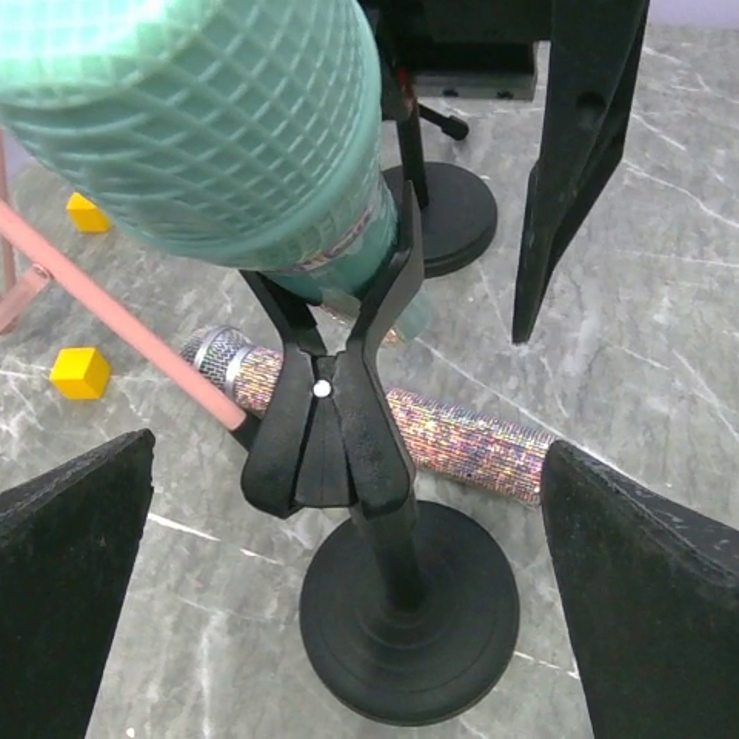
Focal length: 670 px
the yellow cube lateral side vs the fingertips - left
the clip distance from fingertips - 0.4 inches
approach-axis distance from the jaw tips to the yellow cube - 7.3 inches
